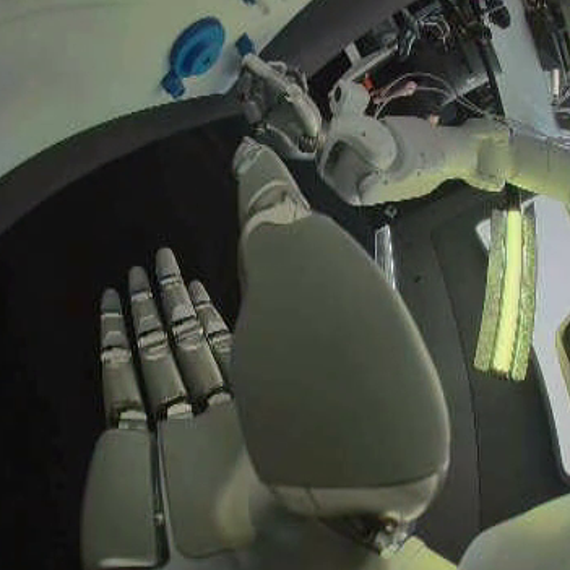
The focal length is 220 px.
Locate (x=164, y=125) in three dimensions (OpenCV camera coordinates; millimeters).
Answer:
(-180, -192, 264)

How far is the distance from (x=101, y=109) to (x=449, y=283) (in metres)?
2.619

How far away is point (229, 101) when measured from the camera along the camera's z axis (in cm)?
37.2

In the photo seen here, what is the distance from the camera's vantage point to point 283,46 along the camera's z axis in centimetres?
29.2

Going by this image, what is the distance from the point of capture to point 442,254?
2167 mm

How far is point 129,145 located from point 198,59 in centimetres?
15.2

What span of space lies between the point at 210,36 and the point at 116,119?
12.2 cm

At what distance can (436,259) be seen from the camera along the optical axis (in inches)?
86.12

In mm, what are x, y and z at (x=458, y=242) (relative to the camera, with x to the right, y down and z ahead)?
(2042, -356, 2107)

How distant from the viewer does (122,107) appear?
0.498 ft

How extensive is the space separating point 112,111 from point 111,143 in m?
0.063

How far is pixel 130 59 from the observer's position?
0.362 ft

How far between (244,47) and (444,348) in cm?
219.6

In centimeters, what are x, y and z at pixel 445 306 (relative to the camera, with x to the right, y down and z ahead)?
(158.8, 18.8, 185.3)

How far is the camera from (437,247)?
225.3 centimetres

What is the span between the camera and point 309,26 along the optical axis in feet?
0.883

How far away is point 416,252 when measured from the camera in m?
2.394

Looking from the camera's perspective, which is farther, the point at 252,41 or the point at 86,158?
the point at 252,41

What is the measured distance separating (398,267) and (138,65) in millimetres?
2737
